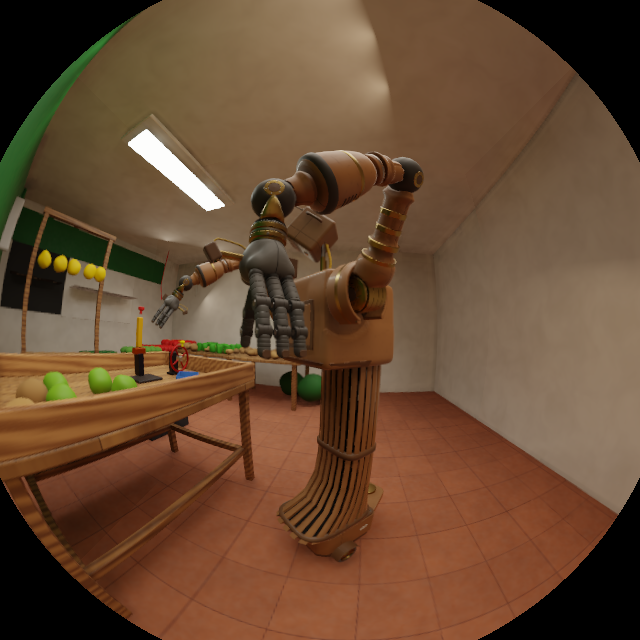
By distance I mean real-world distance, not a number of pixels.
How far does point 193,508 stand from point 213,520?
176 mm

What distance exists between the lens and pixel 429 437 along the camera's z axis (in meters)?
2.031

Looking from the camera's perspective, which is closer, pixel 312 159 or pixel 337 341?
pixel 312 159

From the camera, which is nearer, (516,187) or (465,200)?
(516,187)

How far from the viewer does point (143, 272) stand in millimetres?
4039

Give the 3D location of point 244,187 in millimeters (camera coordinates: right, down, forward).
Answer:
(-1016, -1783, 2391)

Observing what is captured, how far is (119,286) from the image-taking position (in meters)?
3.328

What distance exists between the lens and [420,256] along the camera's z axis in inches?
173.04

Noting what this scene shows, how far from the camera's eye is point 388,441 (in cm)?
206.1

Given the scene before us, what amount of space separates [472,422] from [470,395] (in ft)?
1.639

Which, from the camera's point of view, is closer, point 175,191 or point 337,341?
point 337,341

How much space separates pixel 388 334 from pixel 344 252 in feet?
13.658

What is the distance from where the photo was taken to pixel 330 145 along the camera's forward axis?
5.590ft

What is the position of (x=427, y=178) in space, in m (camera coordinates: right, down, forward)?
(1.318, -1.735, 2.007)

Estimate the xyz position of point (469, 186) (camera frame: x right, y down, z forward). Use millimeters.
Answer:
(1928, -1722, 1920)

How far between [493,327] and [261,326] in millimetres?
3029

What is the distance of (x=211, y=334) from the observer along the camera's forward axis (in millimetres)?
5000

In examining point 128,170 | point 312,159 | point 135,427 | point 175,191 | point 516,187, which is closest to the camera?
point 312,159

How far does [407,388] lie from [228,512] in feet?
13.640

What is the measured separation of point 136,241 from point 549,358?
23.214ft

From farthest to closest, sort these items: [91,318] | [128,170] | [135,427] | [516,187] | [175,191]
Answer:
[91,318] > [175,191] > [128,170] > [516,187] > [135,427]

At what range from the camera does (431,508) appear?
913 millimetres

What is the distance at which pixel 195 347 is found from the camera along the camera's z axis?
3.469 m
